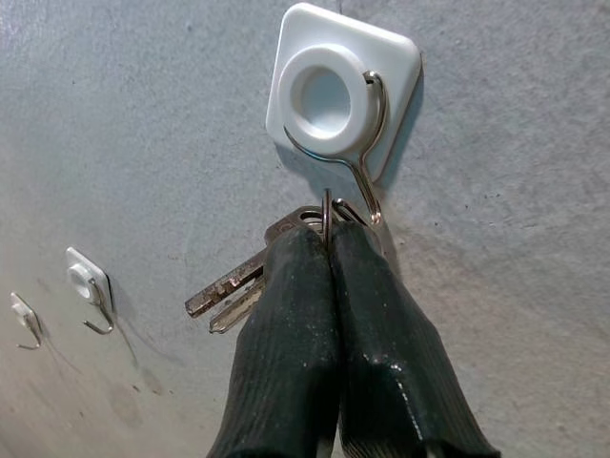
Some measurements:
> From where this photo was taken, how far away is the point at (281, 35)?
I'd estimate 11.0 cm.
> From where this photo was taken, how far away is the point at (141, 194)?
I'd estimate 19.5 cm.
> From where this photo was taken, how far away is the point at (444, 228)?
I'd estimate 11.0 cm.
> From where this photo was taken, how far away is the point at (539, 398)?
I'd estimate 11.7 cm.
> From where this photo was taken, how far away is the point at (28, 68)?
I'd estimate 20.8 cm.
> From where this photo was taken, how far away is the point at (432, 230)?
I'd estimate 11.3 cm.
